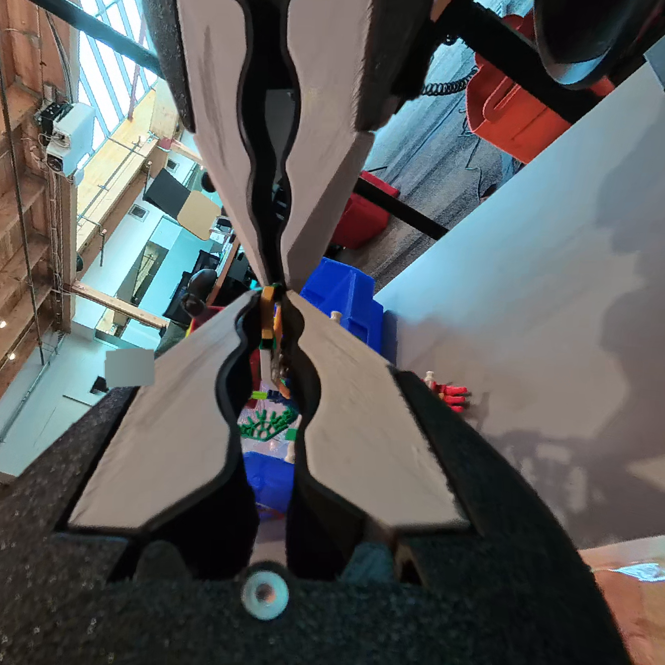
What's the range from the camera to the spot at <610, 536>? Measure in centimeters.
17.2 cm

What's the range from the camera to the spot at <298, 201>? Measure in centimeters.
13.1 cm

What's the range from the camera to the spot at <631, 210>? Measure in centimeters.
23.3 cm

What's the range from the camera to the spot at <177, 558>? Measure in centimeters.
5.5 cm

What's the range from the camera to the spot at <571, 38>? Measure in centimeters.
17.9 cm

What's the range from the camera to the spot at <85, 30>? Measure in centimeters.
102.6 cm

